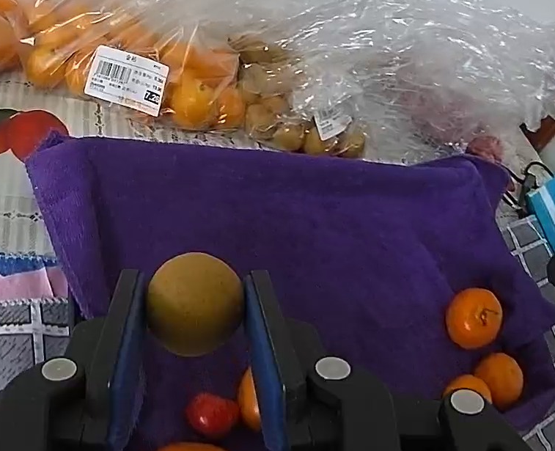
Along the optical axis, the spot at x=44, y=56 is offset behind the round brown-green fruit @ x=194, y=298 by 15.4 cm.
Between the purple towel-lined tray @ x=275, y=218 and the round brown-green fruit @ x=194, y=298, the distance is 19.0 cm.
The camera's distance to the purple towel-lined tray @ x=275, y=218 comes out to 29.6 cm.
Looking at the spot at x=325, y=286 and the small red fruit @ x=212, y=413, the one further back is the spot at x=325, y=286.
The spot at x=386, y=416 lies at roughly 7.2 cm from the camera.
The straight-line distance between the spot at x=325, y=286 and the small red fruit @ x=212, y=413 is 11.8 cm.
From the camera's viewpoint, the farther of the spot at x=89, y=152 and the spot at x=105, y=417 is the spot at x=89, y=152.
